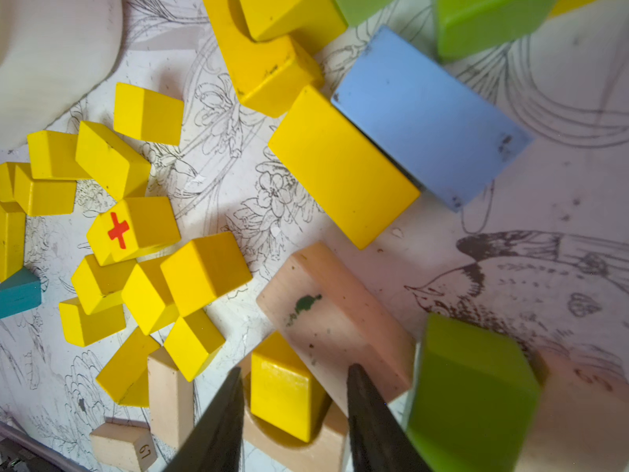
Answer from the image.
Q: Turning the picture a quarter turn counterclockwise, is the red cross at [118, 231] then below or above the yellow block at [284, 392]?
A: Below.
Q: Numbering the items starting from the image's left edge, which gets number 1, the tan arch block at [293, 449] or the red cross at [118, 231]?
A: The red cross.
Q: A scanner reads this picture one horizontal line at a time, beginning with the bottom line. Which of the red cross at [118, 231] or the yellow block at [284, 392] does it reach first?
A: The yellow block.
